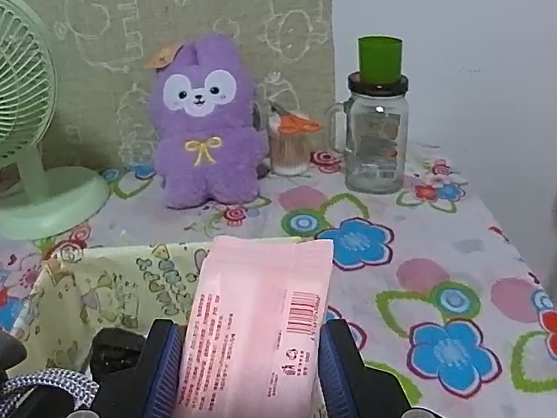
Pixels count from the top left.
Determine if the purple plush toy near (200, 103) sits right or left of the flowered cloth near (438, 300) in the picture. left
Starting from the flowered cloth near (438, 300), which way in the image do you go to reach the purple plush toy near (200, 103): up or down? up
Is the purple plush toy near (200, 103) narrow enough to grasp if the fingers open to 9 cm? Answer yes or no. no
